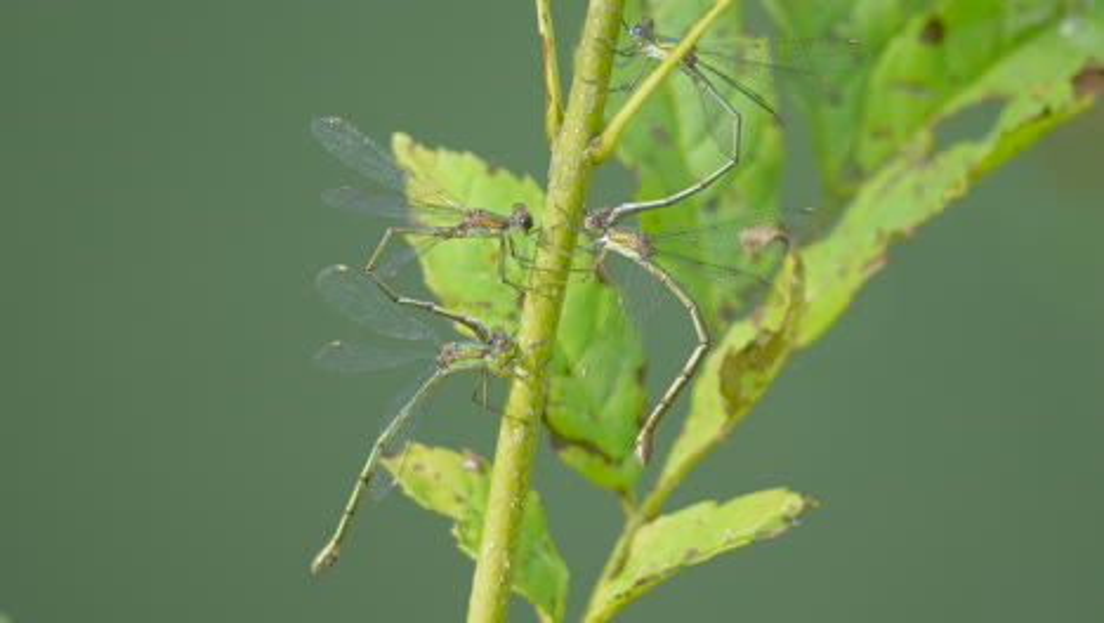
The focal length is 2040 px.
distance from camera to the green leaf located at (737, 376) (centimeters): 27
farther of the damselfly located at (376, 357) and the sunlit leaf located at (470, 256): damselfly
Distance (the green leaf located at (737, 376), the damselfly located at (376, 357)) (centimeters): 7
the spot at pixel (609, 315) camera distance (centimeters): 28
